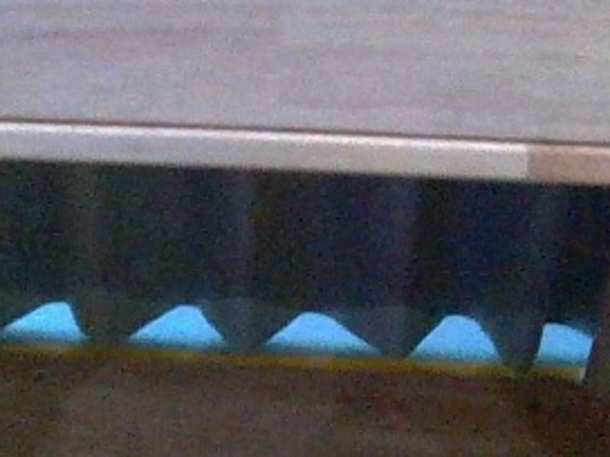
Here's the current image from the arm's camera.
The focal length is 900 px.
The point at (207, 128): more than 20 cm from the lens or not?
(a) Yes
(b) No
(a) Yes
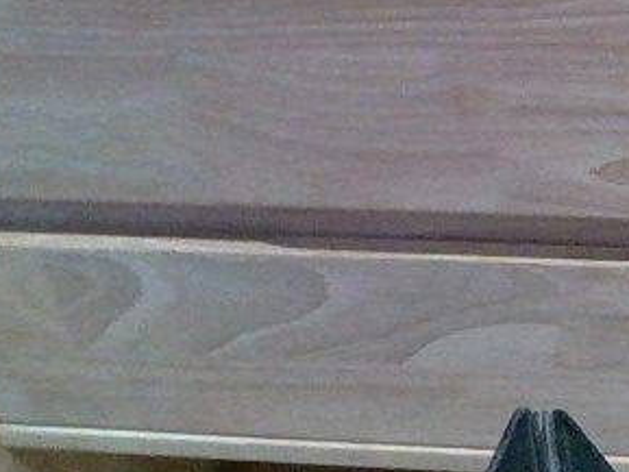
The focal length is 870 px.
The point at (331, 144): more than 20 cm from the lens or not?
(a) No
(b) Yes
(b) Yes
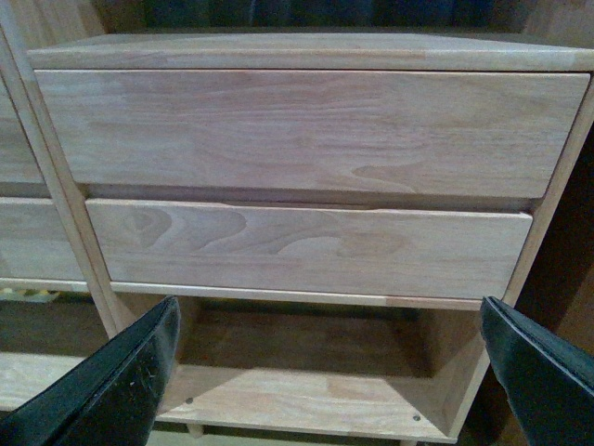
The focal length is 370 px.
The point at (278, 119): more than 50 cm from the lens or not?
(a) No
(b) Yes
(a) No
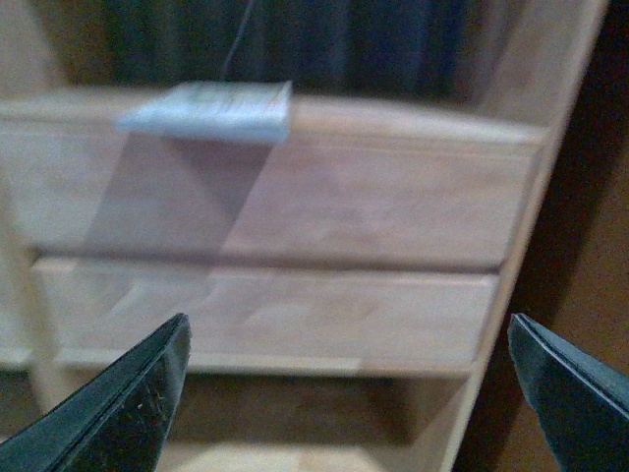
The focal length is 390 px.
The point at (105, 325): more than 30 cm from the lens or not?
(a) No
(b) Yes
(b) Yes
